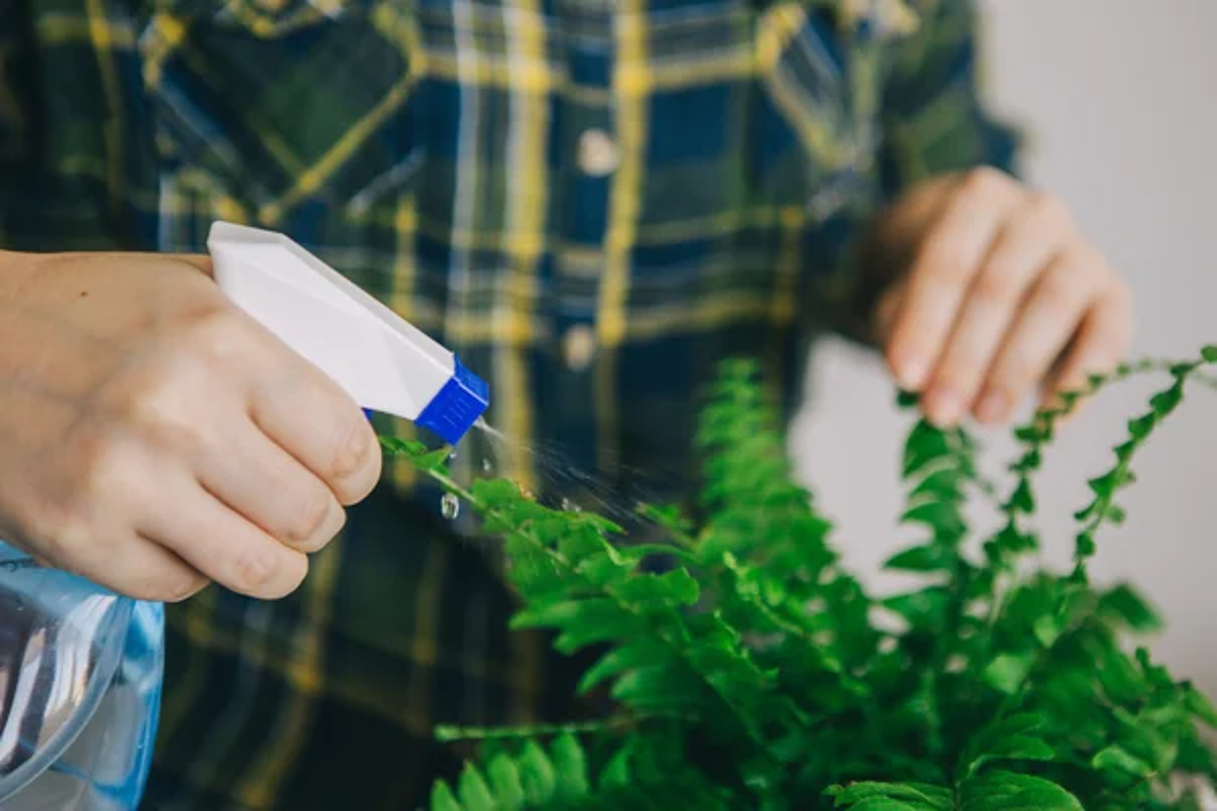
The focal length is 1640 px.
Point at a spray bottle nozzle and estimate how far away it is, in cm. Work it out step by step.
Position in the image: (345, 331)
Edge pixels: (209, 236), (475, 422)
Span in the image = √((475 − 209)² + (422 − 236)²) = 325 px
Physical span ≈ 9.5 cm
Depth = focal length × physical span ÷ span in the image = 1640 × 9.5 ÷ 325 = 47.9 cm
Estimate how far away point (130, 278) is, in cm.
49.6
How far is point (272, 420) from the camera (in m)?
0.484
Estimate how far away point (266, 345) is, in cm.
47.7
